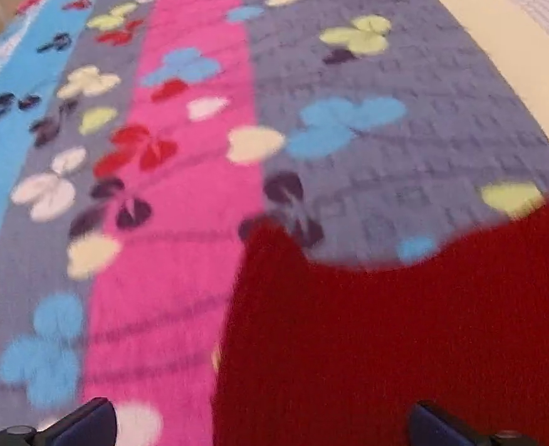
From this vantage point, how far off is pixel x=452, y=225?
260 mm
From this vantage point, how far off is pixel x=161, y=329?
247 mm
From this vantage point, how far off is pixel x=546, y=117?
310 mm
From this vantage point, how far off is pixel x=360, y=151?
309 mm
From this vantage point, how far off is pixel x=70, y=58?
492 mm
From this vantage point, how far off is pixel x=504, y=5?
431 mm
